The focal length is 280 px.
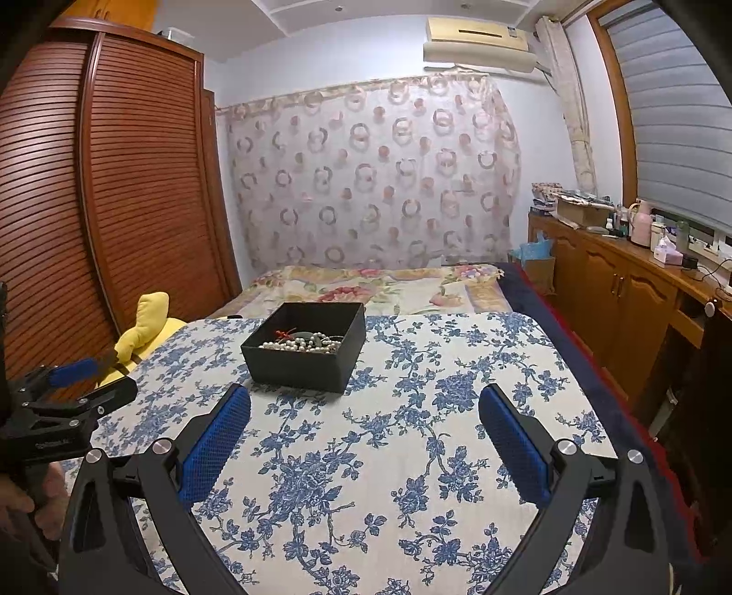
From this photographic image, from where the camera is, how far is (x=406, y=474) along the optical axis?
21.2cm

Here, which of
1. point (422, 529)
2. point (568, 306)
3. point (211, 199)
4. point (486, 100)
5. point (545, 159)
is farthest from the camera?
point (545, 159)

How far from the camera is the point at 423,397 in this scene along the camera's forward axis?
298 millimetres

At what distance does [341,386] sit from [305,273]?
51.06 inches

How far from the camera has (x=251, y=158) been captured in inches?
77.38

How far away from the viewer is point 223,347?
1.428 ft

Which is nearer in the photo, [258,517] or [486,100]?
[258,517]

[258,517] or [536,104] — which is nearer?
[258,517]

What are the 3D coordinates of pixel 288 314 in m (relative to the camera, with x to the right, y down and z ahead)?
(-0.118, 0.008, 0.429)

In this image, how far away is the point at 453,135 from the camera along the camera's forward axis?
5.737 feet

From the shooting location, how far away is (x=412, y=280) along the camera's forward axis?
138.5 cm

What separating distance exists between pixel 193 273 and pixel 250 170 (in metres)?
1.319

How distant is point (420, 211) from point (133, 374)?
2.068 meters

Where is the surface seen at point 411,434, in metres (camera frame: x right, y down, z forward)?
(0.046, 0.122, 0.253)

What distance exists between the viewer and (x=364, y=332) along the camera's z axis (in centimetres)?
40.5

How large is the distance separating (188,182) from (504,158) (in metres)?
2.110

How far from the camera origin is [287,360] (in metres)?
0.311
